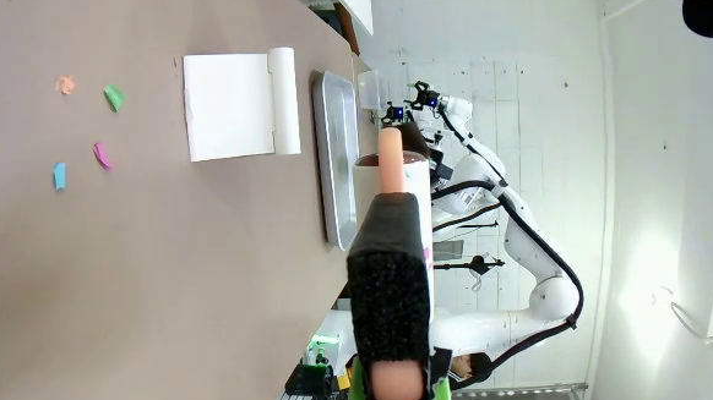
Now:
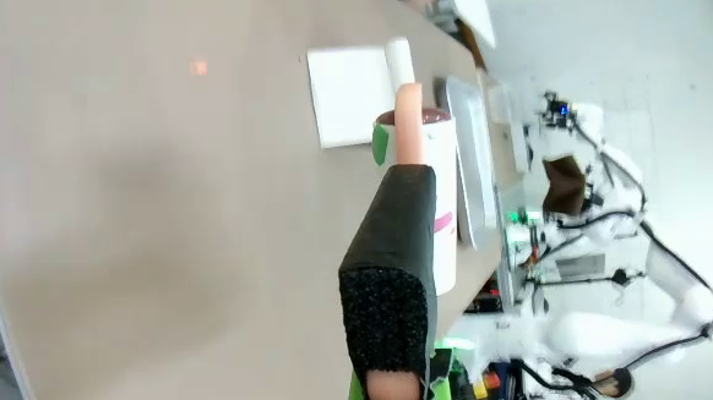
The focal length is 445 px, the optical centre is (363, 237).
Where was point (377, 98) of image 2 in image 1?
[255, 106]
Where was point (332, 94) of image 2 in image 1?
[207, 103]
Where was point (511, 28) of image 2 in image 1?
[389, 13]
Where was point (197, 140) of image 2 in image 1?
[61, 169]
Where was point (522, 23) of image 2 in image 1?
[401, 9]
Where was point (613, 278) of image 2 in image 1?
[470, 264]
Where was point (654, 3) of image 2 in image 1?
[540, 3]
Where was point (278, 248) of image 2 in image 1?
[146, 280]
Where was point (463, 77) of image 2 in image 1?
[340, 72]
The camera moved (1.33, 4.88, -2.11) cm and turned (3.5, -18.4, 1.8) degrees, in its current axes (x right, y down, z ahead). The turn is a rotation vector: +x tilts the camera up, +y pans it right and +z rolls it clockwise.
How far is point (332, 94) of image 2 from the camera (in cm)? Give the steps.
Match in image 1: (207, 103)
Lens distortion: too large to triangulate
Estimated depth ~ 44.6 cm
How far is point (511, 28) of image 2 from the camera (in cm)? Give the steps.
Match in image 1: (389, 13)
Lens distortion: too large to triangulate
Estimated depth ~ 354.3 cm
